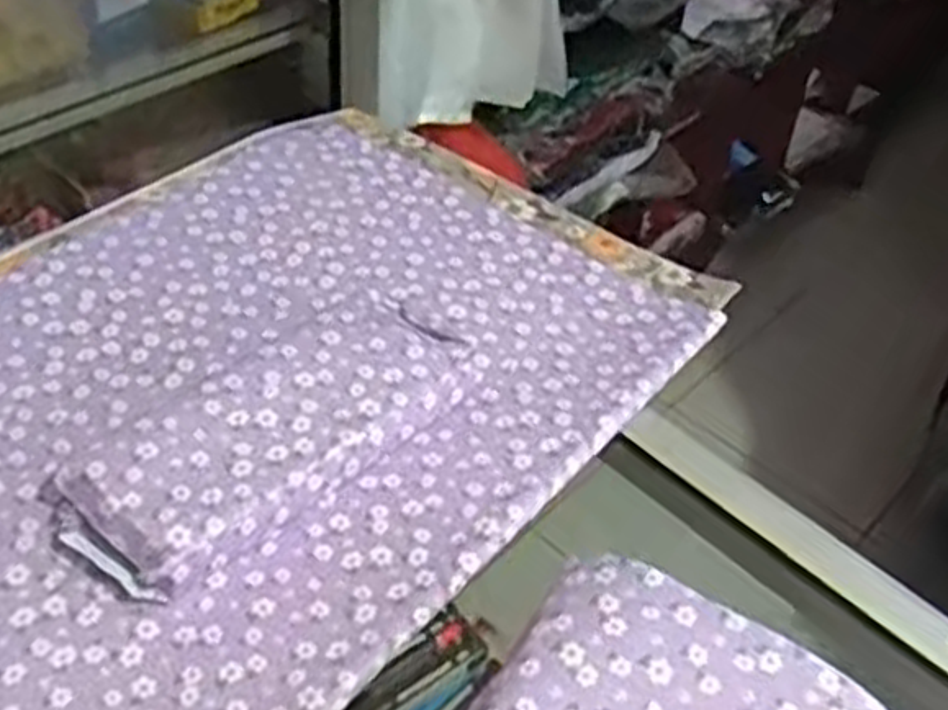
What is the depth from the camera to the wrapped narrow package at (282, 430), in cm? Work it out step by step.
Edge pixels: (87, 563), (451, 324)
Physical size across the line of sight: about 21.0 cm
Apparent size = sqrt((451 - 87)^2 + (563 - 324)^2) = 435 px
Focal length: about 1140 px
Distance = focal length * physical size / apparent size = 1140 * 21.0 / 435 = 55.0 cm
